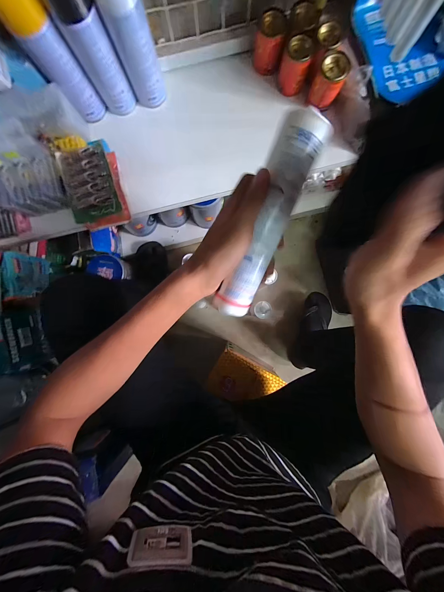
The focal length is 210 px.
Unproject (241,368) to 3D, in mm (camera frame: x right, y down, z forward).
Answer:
(53, 200, 574)

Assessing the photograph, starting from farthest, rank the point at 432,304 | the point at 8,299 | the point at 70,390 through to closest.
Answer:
the point at 432,304
the point at 8,299
the point at 70,390

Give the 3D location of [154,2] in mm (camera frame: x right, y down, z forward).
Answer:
(-120, -525, 374)

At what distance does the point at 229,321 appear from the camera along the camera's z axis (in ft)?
2.548

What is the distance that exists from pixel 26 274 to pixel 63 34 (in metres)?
0.411

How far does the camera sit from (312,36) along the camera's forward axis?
37.7 centimetres

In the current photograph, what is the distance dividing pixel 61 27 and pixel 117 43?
7.6cm

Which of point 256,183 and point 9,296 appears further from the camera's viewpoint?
point 9,296

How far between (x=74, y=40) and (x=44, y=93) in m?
0.100

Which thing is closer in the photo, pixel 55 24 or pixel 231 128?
pixel 55 24

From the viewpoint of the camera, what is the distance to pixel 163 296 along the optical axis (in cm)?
22.3

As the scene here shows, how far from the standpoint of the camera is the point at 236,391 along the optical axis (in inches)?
22.11

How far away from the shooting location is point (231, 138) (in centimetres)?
59.6

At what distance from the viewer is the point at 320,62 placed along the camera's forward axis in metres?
0.384

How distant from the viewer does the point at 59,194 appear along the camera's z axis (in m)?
0.398

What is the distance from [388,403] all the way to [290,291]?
1.770 ft

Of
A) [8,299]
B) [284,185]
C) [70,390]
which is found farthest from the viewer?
[8,299]

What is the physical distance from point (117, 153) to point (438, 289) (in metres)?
0.850

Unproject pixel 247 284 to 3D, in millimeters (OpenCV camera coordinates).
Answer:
(30, -14, 244)

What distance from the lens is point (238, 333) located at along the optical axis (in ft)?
2.554

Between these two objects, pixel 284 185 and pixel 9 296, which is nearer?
pixel 284 185

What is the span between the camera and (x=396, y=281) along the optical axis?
0.154 m

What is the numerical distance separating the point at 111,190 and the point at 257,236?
33.6 cm
